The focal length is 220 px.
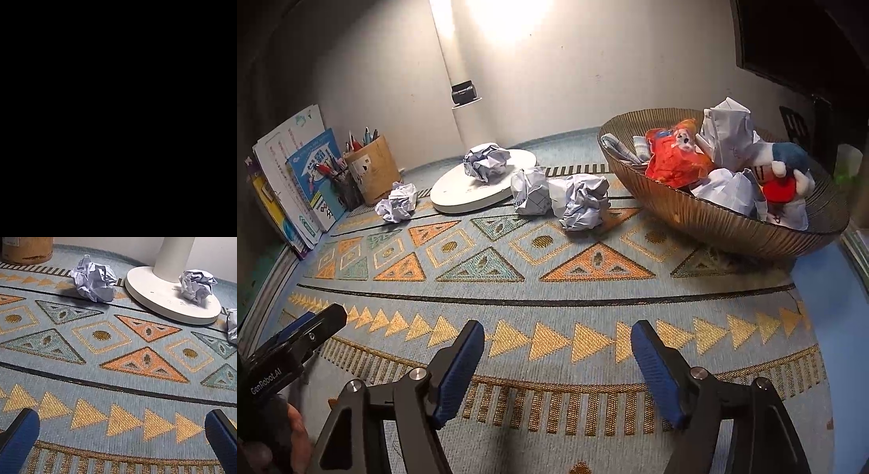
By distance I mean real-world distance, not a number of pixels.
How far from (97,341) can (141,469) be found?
0.131m

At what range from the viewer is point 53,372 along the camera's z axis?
177 mm

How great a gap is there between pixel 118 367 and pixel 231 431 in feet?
0.415

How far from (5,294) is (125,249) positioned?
0.244m

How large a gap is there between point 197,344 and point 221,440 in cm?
17.6

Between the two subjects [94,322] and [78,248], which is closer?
[94,322]

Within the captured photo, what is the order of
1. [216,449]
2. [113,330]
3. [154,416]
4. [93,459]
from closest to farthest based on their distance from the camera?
1. [216,449]
2. [93,459]
3. [154,416]
4. [113,330]

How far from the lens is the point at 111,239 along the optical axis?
367 millimetres

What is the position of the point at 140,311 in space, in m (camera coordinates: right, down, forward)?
(0.029, -0.057, 0.276)

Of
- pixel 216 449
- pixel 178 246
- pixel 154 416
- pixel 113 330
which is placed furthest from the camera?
pixel 178 246

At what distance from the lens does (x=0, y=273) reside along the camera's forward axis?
0.284 metres

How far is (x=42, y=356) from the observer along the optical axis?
186 mm

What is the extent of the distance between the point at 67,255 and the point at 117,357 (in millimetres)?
274

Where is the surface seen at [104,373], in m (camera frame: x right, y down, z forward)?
(-0.012, 0.016, 0.188)

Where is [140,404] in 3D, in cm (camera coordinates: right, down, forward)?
(1.8, 4.0, 17.2)

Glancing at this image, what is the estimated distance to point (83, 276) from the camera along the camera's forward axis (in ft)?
0.799

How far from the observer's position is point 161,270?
1.068ft

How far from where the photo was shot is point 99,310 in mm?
258

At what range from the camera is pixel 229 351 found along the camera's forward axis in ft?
0.834

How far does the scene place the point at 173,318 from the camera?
0.884 feet

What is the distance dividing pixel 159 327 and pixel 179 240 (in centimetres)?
15.0

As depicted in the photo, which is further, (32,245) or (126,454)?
(32,245)

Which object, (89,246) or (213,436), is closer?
(213,436)
